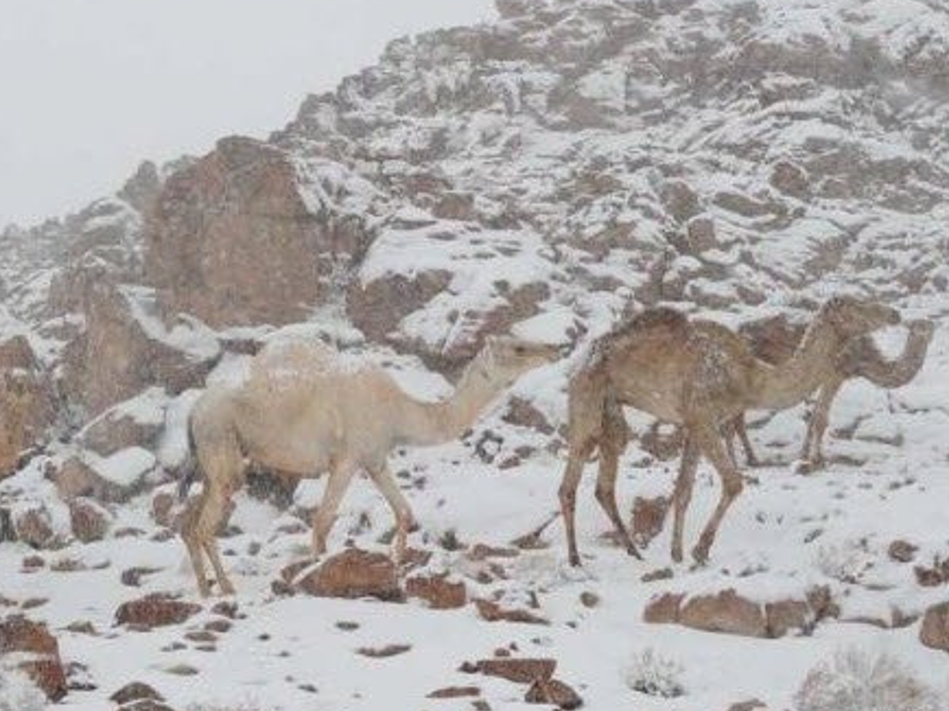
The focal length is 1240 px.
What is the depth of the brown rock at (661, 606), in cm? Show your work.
Opposite edges: (644, 607), (681, 607)
Physical span ≈ 30.3 cm
Apparent span = 681 - 644 = 37 px
Depth = focal length * physical span / apparent span = 1240 * 30.3 / 37 = 1015.5 cm
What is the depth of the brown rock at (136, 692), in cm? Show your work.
Opposite edges: (110, 700), (163, 697)
Physical span ≈ 33.4 cm
Apparent span = sqrt((163 - 110)^2 + (700 - 697)^2) = 53 px
Depth = focal length * physical span / apparent span = 1240 * 33.4 / 53 = 781.4 cm
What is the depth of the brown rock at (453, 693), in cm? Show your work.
Opposite edges: (428, 694), (480, 689)
Physical span ≈ 33.7 cm
Apparent span = sqrt((480 - 428)^2 + (694 - 689)^2) = 52 px
Depth = focal length * physical span / apparent span = 1240 * 33.7 / 52 = 803.6 cm
